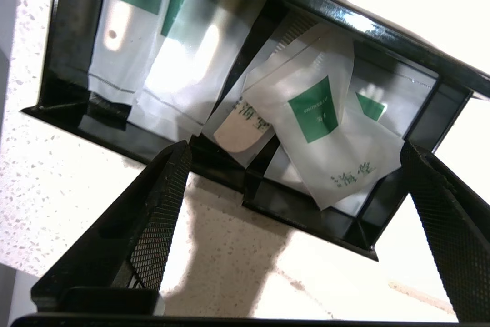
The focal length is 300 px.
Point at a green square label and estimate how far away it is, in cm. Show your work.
Pixel: (313, 106)
Edges: (307, 89), (328, 133)
Apparent size = sqrt((328 - 307)**2 + (133 - 89)**2) = 49 px
Real size ~ 2.8 cm
Distance from the camera = focal length * real size / apparent size = 300 * 2.8 / 49 = 17.1 cm
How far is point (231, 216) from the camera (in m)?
0.233
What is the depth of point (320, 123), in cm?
17.1
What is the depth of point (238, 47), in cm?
17.4
